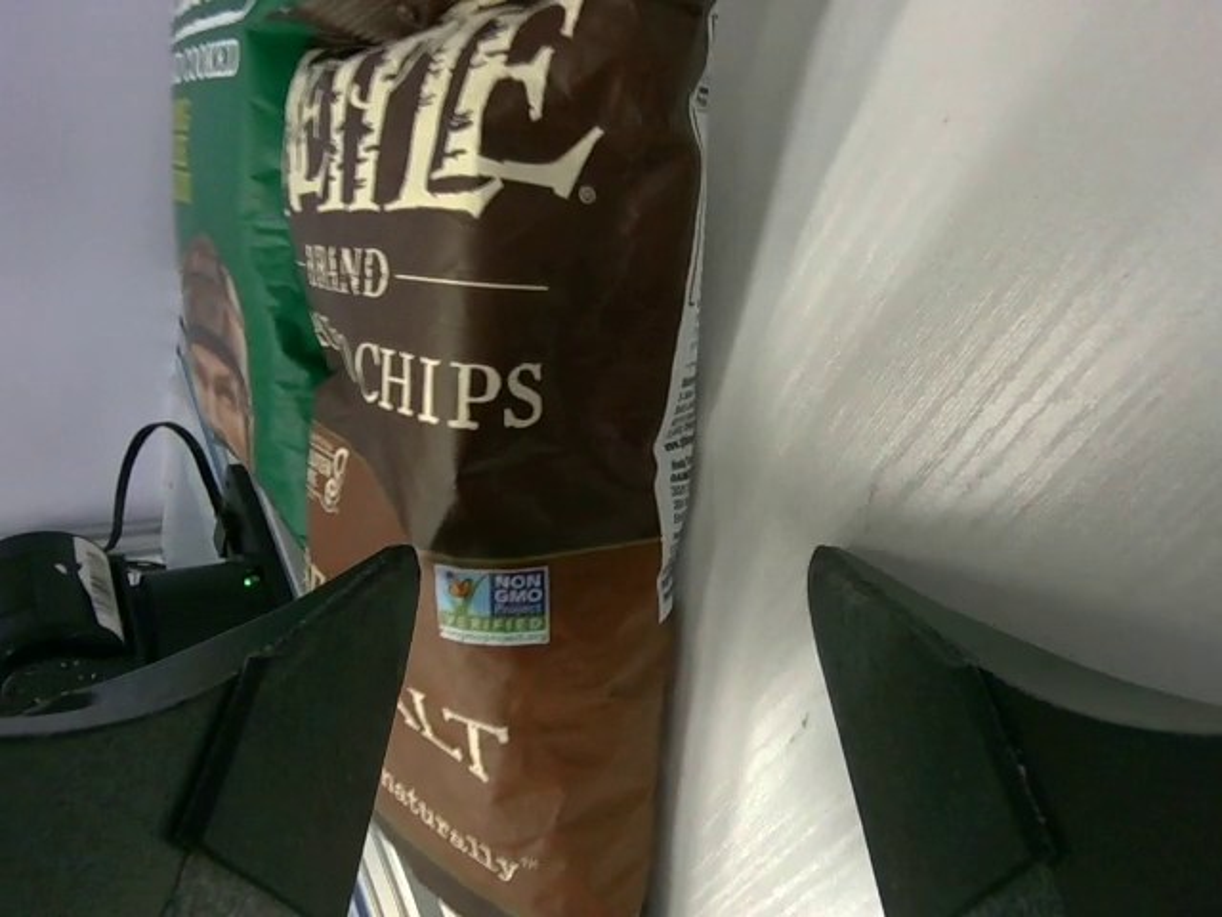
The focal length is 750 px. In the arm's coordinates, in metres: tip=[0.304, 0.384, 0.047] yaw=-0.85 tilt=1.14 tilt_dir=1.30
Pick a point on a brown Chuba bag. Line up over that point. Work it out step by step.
Brown Chuba bag: pixel (493, 167)
Going straight down, the gripper lands at: (727, 549)
Offset right in the picture ~ 0.000 m
Offset up in the picture ~ 0.073 m
Picture right, in the arm's axes = (cos(yaw), sin(yaw)) = (cos(-0.85), sin(-0.85)) = (0.660, -0.751)
Picture up, in the arm's axes = (-sin(yaw), cos(yaw)) = (0.751, 0.660)
Move = offset right * picture right + offset up * picture up = 0.000 * (0.660, -0.751) + 0.073 * (0.751, 0.660) = (0.055, 0.048) m
Goal = tip + move = (0.304, 0.384) + (0.055, 0.048) = (0.359, 0.432) m
Length of the move = sqrt(0.055**2 + 0.048**2) = 0.073 m
Lined up already (within 0.02 m)? 0.073 >= 0.02, so no
